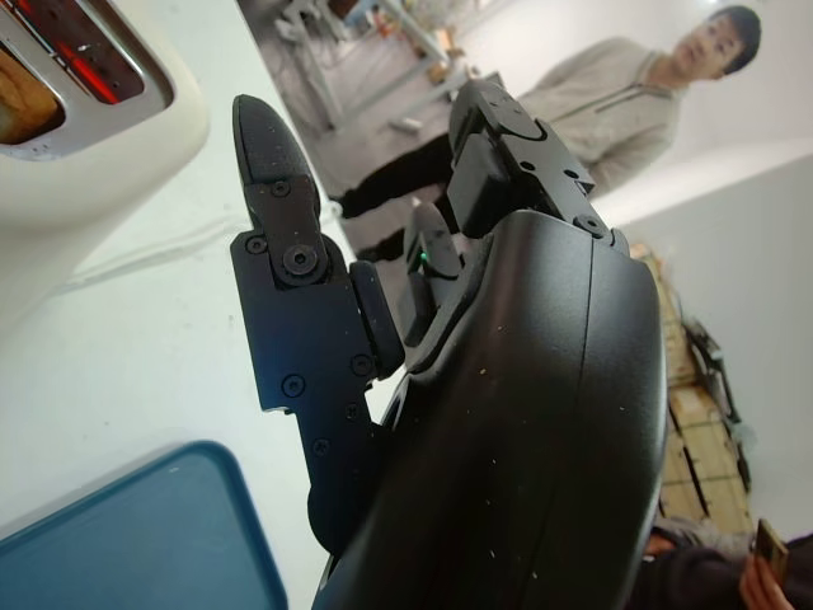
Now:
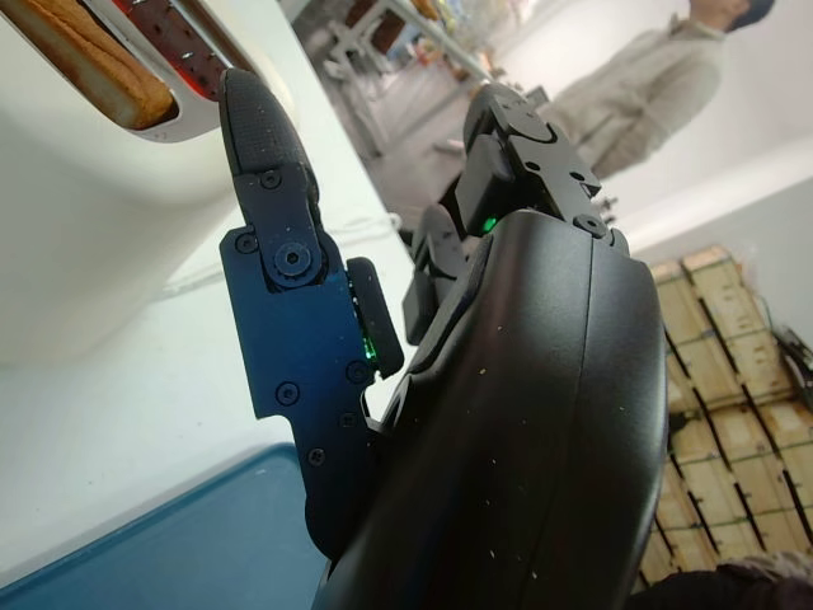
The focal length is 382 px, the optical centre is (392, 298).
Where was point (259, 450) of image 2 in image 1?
[173, 448]
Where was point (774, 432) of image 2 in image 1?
[677, 413]
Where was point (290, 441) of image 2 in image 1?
[210, 438]
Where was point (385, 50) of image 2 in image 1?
[343, 15]
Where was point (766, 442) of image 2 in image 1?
[670, 421]
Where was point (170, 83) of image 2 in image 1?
[58, 84]
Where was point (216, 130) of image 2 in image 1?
[108, 140]
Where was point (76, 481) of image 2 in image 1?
out of view
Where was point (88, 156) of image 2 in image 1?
out of view
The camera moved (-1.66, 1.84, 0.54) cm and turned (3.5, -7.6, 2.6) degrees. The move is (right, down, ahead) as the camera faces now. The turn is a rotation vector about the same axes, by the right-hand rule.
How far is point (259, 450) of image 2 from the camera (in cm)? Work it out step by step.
Same point in image 1: (173, 448)
Lens distortion: small
With the camera's turn undone = (173, 448) rotated by (-3.5, 7.6, -2.6) degrees = (238, 474)
Shift in y = 474 - 450 = 24 px
Pixels from centre = 474 - 298 = 176 px
Depth = (focal length × move down - pixels from centre × move ahead) / shift = (382 × 1.84 - 176 × 0.54) / 24 = (702.88 - 95.04) / 24 = 607.84 / 24 = 25.3 cm
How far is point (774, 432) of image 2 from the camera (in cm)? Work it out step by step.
Same point in image 1: (677, 413)
Lens distortion: too large to triangulate
Depth by eye ≈ 225.7 cm
